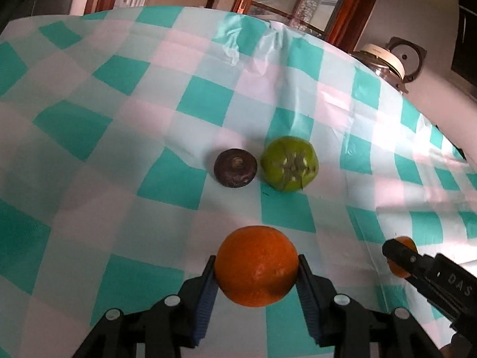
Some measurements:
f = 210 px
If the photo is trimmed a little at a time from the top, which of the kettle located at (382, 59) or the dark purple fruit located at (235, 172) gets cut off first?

the kettle

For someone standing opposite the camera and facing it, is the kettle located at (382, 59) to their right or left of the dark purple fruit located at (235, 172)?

left

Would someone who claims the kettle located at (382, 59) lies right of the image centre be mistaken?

no

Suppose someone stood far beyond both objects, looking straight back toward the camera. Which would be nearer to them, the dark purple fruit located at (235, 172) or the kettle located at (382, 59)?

the kettle

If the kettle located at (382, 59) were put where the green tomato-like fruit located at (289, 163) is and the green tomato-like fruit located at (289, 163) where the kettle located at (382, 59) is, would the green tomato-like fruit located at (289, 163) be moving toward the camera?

no

